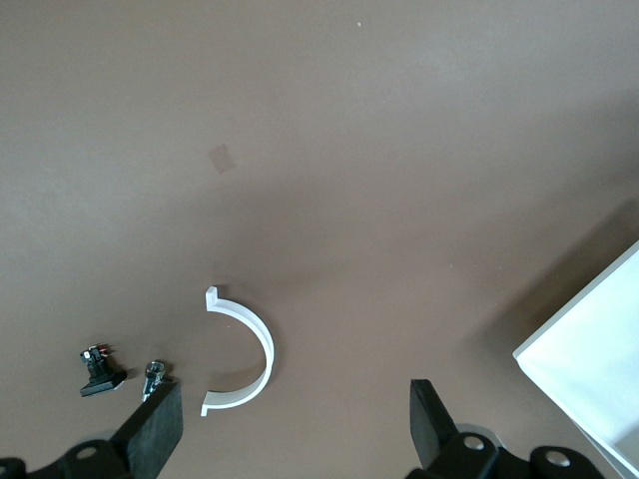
Query: please estimate depth for the screw at pixel x=152, y=374
Use mm. No need to be exact.
Result: 538
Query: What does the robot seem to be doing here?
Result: Probably picking up small loose parts
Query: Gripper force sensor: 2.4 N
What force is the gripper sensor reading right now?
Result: 2.4 N
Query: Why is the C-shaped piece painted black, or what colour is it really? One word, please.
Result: White
Query: At what distance from the camera does pixel x=259, y=230 appear? Use mm. No need to be exact.
Result: 488
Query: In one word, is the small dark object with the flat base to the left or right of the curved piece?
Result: Left
